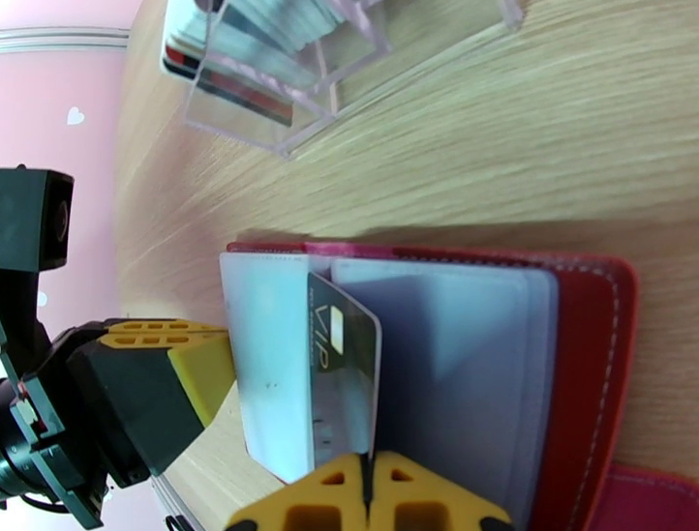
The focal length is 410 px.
If I'm looking through this camera, how far away is point (x=518, y=378)? 71mm
Checking: how far is point (x=125, y=443) from my camera right now? 138mm
Depth reading at point (x=468, y=1)? 80mm
Compare point (x=543, y=431) with point (x=377, y=244): which one is closer to the camera? point (x=543, y=431)
Where along the depth axis is point (x=480, y=325), counting from the camera? 78mm
Estimate depth: point (x=455, y=263). 83mm
Determine the distance from point (x=455, y=263) to point (x=543, y=431). 39mm
